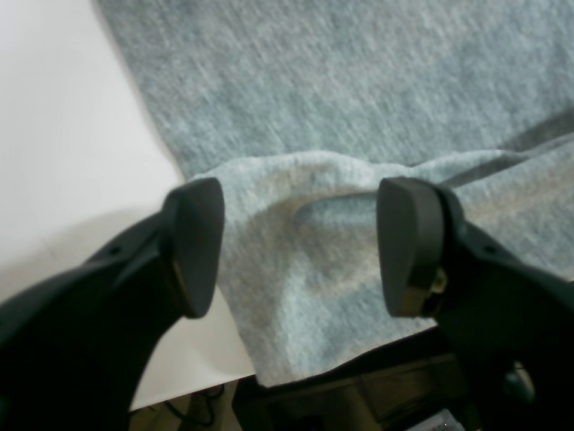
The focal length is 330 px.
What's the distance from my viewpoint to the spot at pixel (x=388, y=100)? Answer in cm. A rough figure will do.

12 centimeters

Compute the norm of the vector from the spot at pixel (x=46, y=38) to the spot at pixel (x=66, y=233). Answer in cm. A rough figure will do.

8 centimeters

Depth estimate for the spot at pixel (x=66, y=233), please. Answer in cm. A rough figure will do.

16 centimeters

